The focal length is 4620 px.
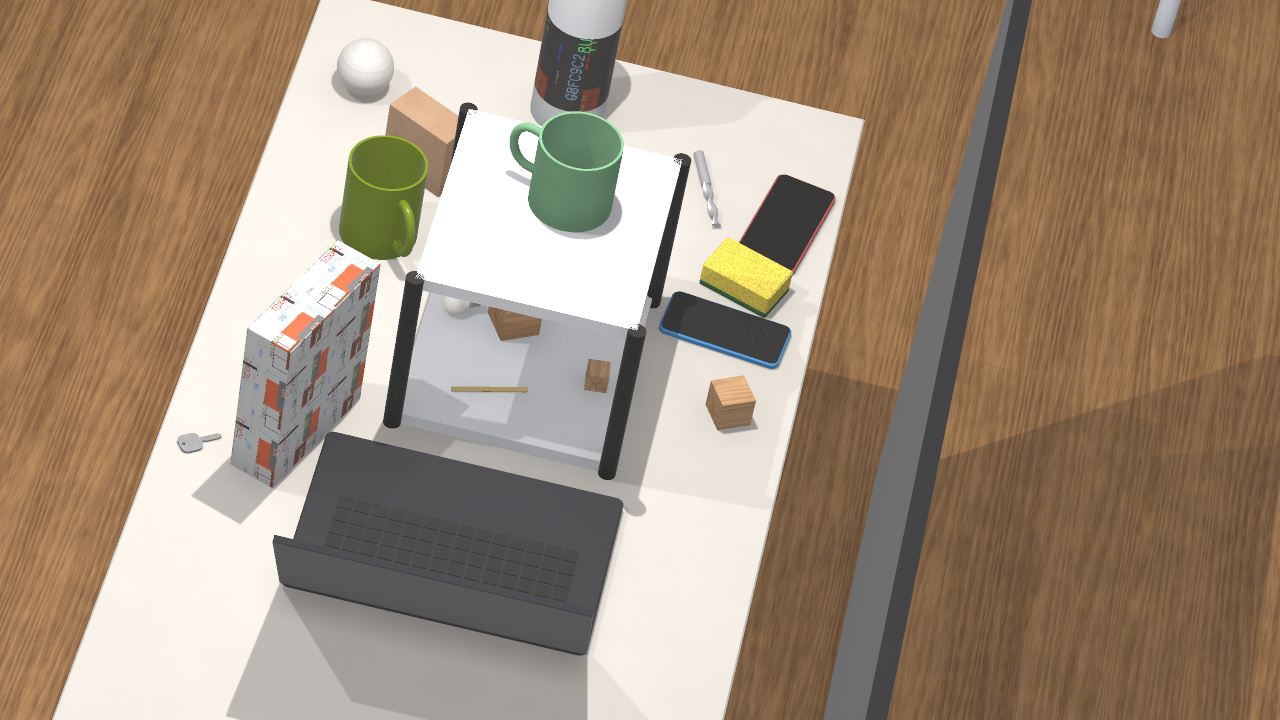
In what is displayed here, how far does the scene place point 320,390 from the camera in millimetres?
4934

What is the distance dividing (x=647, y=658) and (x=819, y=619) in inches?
36.15

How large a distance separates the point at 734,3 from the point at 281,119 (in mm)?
1328

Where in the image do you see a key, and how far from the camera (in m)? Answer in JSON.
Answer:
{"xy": [194, 441], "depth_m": 4.975}

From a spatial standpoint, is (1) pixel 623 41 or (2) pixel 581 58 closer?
(2) pixel 581 58

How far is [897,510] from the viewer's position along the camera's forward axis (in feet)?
15.90

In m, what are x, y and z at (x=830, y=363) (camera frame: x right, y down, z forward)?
(0.250, 0.005, 6.068)

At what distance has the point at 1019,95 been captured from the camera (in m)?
6.49

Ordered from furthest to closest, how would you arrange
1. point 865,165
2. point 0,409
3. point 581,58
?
point 865,165
point 0,409
point 581,58

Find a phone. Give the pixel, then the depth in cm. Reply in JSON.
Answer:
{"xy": [788, 221], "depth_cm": 534.2}

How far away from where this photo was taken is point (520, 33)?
642.4cm

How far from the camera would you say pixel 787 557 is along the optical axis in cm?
581.9

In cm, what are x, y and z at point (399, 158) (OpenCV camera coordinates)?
(-27.1, -22.7, 521.3)

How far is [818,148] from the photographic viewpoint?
5.45m

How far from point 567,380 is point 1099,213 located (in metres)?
1.45

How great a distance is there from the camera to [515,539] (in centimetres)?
493.3

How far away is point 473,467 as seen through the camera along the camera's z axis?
499.7 cm

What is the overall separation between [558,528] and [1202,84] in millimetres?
1924

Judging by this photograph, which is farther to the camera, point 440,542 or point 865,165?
point 865,165
